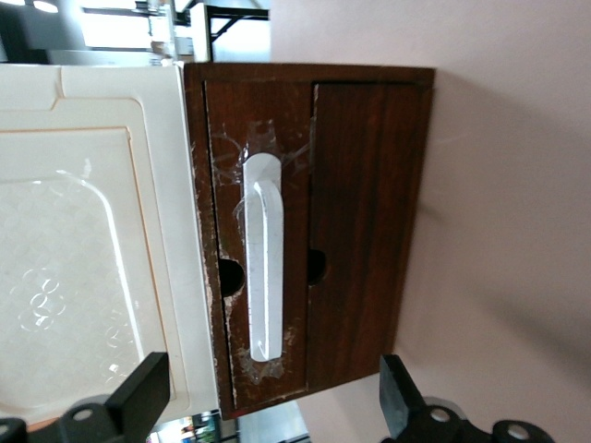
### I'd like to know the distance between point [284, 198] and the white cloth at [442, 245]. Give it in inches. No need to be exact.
This image doesn't seem to have a white cloth in it.

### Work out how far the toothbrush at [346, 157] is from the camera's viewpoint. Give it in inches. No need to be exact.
I can't spot any toothbrush.

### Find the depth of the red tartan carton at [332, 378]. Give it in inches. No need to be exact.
I don't see a red tartan carton.

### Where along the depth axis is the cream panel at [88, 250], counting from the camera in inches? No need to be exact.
Approximately 11 inches.

